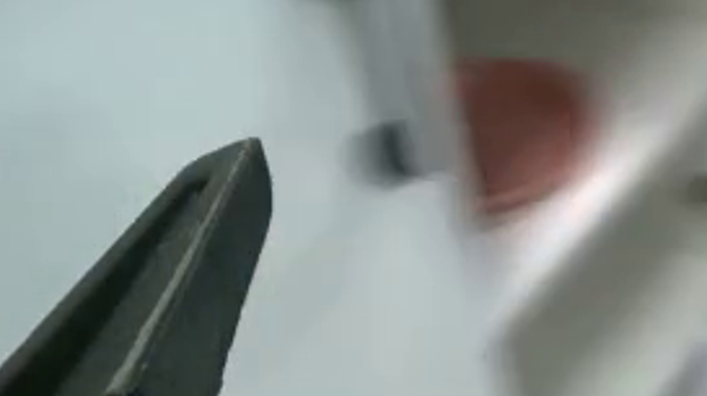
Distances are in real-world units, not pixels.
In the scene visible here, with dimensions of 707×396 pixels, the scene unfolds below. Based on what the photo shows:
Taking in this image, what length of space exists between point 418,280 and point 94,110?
0.626 feet

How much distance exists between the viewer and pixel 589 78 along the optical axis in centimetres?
65.5

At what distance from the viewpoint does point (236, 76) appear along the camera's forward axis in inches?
11.10

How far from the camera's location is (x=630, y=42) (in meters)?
0.695

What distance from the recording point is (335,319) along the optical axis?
365 millimetres

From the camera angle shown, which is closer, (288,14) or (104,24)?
(104,24)

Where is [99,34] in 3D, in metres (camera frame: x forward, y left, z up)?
(0.244, 0.067, 0.044)

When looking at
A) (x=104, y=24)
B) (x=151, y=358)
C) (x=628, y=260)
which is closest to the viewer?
(x=151, y=358)

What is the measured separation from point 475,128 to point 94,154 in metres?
0.357

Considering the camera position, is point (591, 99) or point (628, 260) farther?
point (628, 260)

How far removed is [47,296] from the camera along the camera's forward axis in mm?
261

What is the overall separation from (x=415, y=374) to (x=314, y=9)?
207 mm

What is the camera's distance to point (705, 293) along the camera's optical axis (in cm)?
82.7

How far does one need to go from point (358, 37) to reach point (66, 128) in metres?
0.112

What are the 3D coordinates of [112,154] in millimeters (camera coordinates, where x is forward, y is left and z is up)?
(260, 68, 13)

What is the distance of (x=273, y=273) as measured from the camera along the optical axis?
0.327 metres

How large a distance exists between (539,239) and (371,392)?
0.482ft

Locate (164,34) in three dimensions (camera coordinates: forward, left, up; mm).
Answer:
(258, 54, 47)

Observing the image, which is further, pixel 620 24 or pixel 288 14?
pixel 620 24

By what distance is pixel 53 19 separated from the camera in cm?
23.4

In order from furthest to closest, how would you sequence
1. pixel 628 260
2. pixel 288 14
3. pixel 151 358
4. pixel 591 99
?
1. pixel 628 260
2. pixel 591 99
3. pixel 288 14
4. pixel 151 358

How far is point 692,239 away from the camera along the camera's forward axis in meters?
0.818

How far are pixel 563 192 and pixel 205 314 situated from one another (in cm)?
45.7
